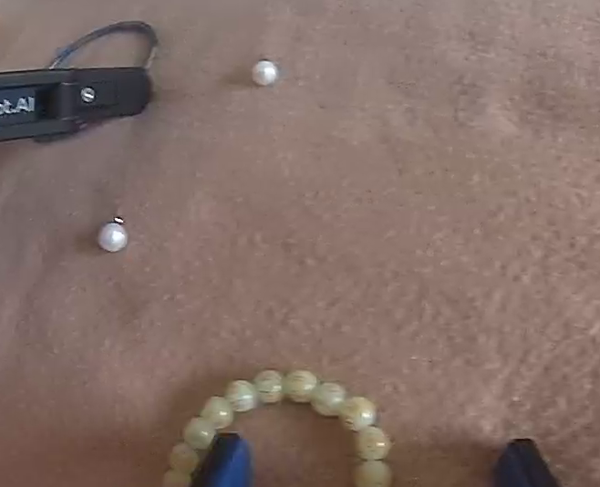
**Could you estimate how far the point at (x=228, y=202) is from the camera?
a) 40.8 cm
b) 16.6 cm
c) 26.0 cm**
b)

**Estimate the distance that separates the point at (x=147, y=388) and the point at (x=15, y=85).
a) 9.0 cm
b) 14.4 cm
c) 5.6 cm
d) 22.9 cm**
a)

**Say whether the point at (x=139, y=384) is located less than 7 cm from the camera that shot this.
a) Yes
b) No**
b)

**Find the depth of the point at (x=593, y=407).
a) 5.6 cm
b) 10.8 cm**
b)

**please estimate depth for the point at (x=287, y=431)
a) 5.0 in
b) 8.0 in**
a)

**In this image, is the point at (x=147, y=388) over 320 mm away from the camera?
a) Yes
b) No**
b)

